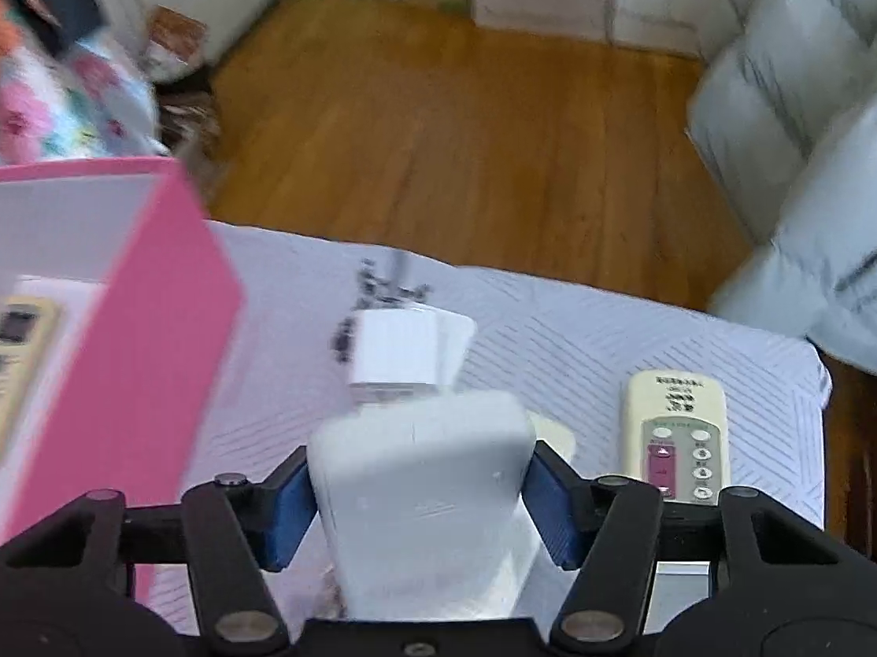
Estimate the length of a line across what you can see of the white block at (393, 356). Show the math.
Actual size ≈ 4.3 cm
Edge pixels: (351, 356), (439, 356)
Size in pixels = 439 - 351 = 88 px
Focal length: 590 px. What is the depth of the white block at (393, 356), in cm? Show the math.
Distance from the camera = focal length · actual size / size in pixels = 590 · 4.3 / 88 = 28.8 cm
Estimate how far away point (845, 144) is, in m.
0.45
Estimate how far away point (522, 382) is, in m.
0.30
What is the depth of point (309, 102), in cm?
169.7
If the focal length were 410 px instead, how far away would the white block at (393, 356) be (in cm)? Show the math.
Distance from the camera = focal length · actual size / size in pixels = 410 · 4.3 / 88 = 20.0 cm
